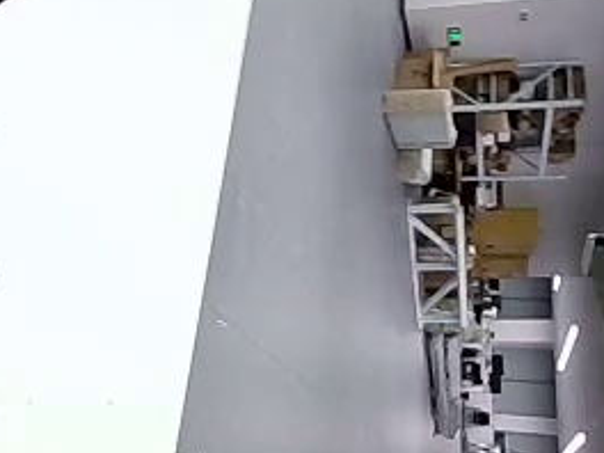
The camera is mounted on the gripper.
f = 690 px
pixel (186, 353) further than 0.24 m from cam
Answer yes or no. yes
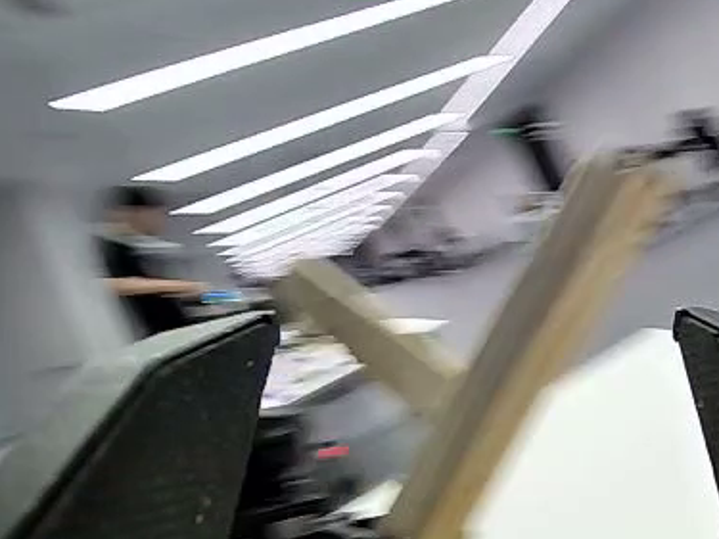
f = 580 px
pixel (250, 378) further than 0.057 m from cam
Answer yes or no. yes
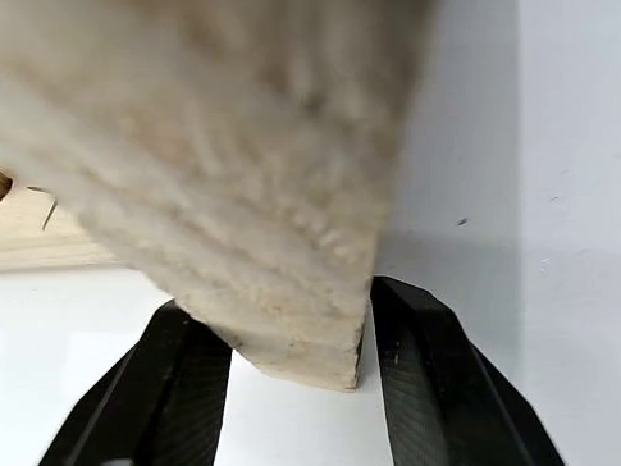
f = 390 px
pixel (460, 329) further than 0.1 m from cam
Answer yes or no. no
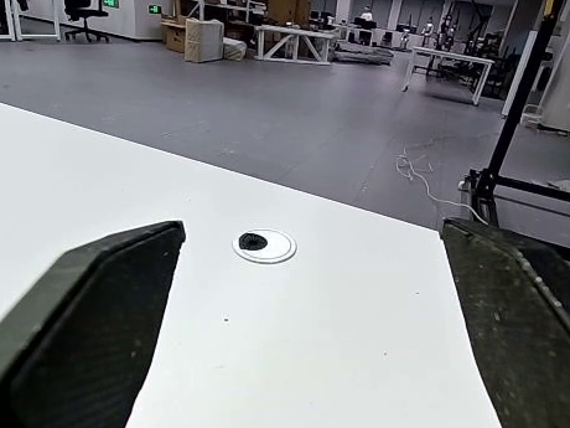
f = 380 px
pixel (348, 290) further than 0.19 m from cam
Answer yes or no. yes
